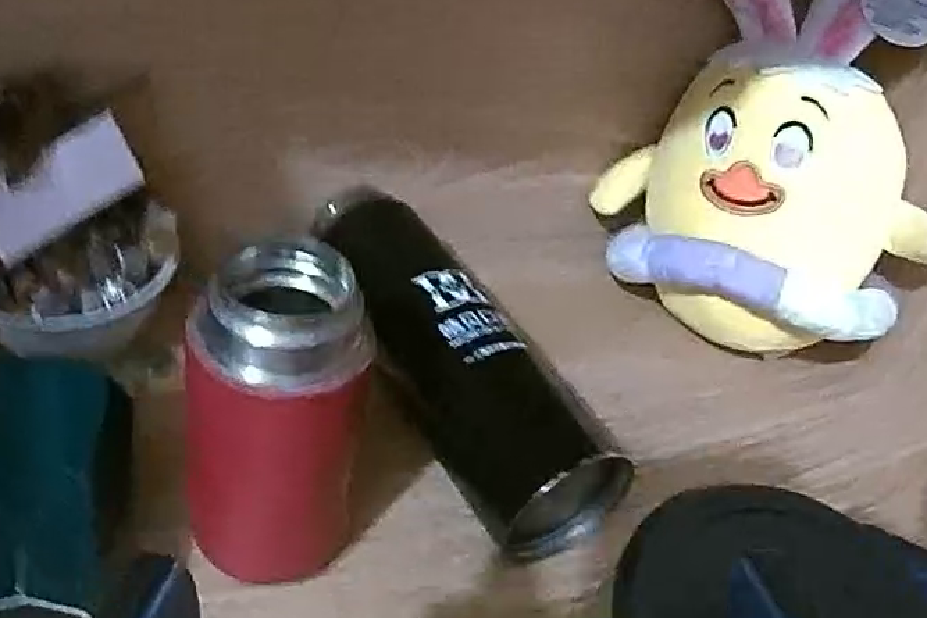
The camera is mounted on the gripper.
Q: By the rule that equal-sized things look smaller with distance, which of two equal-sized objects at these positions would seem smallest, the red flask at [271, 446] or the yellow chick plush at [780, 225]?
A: The yellow chick plush
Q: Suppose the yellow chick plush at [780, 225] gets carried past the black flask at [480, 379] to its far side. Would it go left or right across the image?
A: Left
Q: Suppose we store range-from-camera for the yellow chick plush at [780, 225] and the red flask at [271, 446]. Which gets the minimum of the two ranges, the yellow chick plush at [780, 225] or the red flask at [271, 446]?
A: The red flask
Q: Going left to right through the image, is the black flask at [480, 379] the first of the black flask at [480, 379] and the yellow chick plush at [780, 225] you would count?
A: Yes
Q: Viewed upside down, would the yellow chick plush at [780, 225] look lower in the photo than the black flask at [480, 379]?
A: Yes
